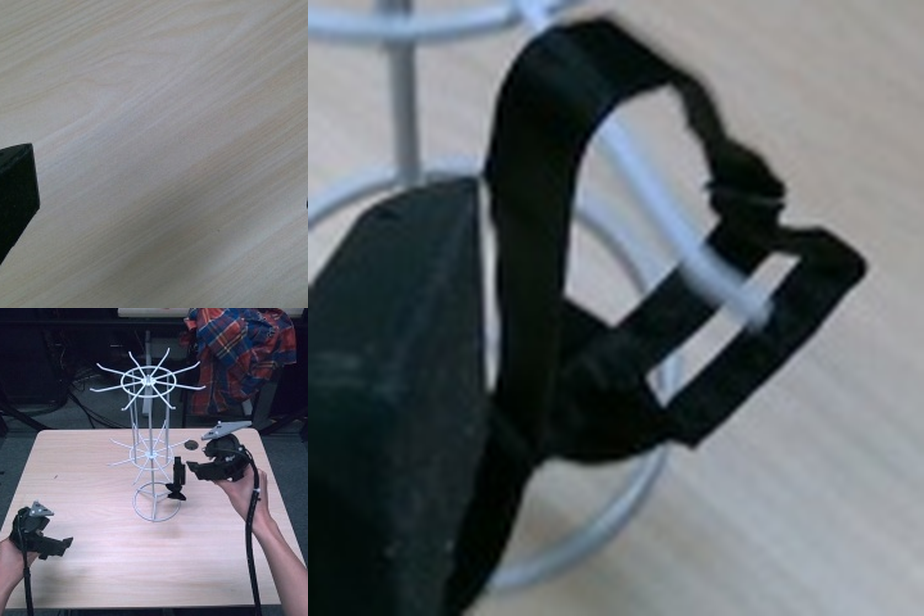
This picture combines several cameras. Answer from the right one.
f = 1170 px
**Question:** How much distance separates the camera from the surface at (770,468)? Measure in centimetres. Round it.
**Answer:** about 35 cm

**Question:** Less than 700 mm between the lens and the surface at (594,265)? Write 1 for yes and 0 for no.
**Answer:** 1

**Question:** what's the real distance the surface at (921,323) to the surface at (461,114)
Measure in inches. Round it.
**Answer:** about 7 in

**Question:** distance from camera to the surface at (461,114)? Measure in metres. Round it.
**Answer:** about 0.39 m

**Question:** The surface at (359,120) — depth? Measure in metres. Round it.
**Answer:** about 0.38 m

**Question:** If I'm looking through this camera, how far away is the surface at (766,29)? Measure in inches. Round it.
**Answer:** about 17 in

